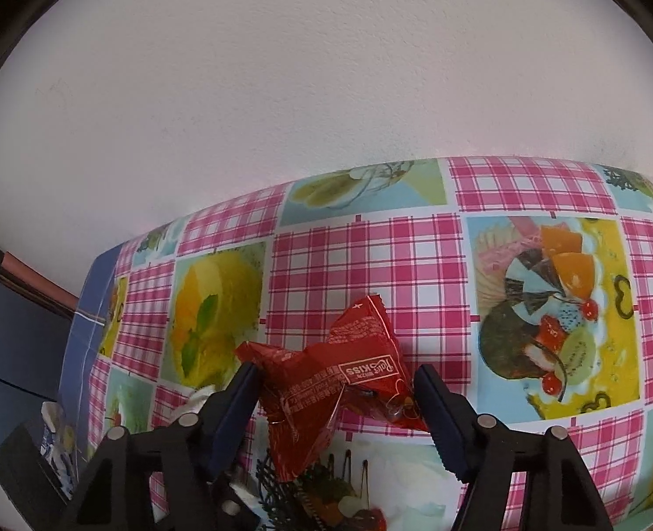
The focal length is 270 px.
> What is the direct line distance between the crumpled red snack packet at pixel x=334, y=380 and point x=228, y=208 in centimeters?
The real-world distance between the crumpled red snack packet at pixel x=334, y=380 and point x=228, y=208 is approximately 20.2 cm.
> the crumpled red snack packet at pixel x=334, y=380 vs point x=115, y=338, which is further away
Ranking the crumpled red snack packet at pixel x=334, y=380 and point x=115, y=338 by depth, the farther comes out as point x=115, y=338.
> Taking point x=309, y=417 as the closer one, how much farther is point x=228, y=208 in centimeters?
The depth offset of point x=228, y=208 relative to point x=309, y=417 is 15.1 cm.
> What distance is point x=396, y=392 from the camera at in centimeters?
From the viewpoint of this photo, point x=396, y=392 is 8.9 cm away.
